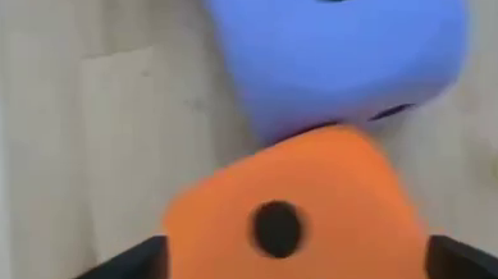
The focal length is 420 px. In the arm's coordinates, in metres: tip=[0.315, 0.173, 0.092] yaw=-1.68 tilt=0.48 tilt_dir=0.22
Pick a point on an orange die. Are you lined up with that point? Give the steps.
Orange die: pixel (301, 269)
Where the gripper would land: (302, 248)
Gap right in the image ≈ 0.000 m
Gap up in the image ≈ -0.006 m
Image right, in the arm's axes = (cos(yaw), sin(yaw)) = (cos(-1.68), sin(-1.68)) = (-0.109, -0.994)
Image up, in the arm's axes = (-sin(yaw), cos(yaw)) = (0.994, -0.109)
Move = gap right × image right + gap up × image up = 0.000 × (-0.109, -0.994) + (-0.006) × (0.994, -0.109) = (-0.006, 0.001) m
Goal = tip + move = (0.315, 0.173) + (-0.006, 0.001) = (0.309, 0.174) m
Distance to move = √((-0.006)² + 0.001²) = 0.006 m
Lined up (within 0.02 m)? 0.006 < 0.02, so yes
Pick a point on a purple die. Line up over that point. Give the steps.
Purple die: pixel (338, 27)
Where the gripper would land: (302, 248)
Gap right in the image ≈ 0.013 m
Gap up in the image ≈ 0.069 m
Image right, in the arm's axes = (cos(yaw), sin(yaw)) = (cos(-1.68), sin(-1.68)) = (-0.109, -0.994)
Image up, in the arm's axes = (-sin(yaw), cos(yaw)) = (0.994, -0.109)
Move = gap right × image right + gap up × image up = 0.013 × (-0.109, -0.994) + 0.069 × (0.994, -0.109) = (0.067, -0.020) m
Goal = tip + move = (0.315, 0.173) + (0.067, -0.020) = (0.382, 0.153) m
Distance to move = √(0.067² + (-0.020)²) = 0.070 m
Already lined up (within 0.02 m)? 0.070 ≥ 0.02, so no
